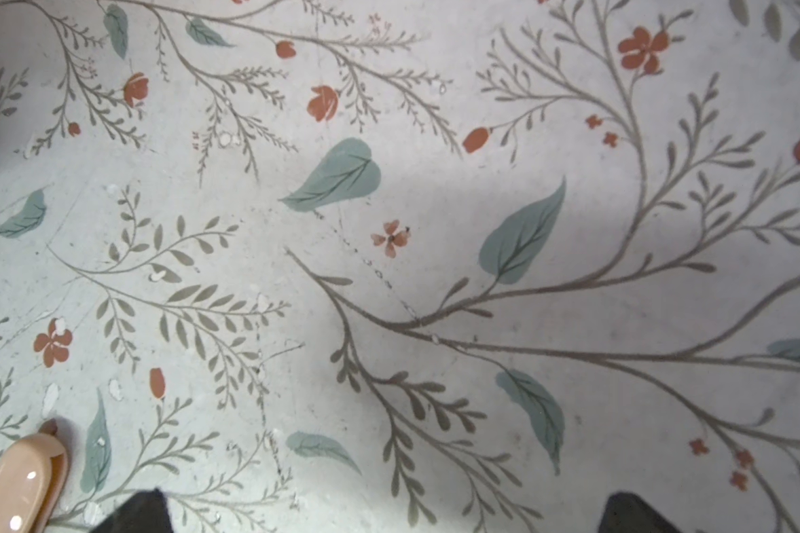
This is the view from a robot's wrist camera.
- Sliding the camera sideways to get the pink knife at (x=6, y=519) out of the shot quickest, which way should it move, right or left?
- Right
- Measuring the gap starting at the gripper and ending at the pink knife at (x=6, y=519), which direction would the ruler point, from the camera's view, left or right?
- Left
